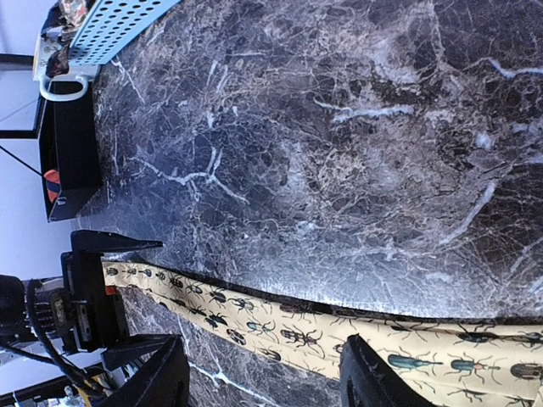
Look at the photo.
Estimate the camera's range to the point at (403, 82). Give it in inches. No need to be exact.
around 5 in
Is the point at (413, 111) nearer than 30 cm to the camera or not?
yes
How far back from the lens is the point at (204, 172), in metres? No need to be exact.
around 0.25 m
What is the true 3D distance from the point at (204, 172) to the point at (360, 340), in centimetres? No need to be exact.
around 20 cm
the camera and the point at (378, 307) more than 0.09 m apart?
yes
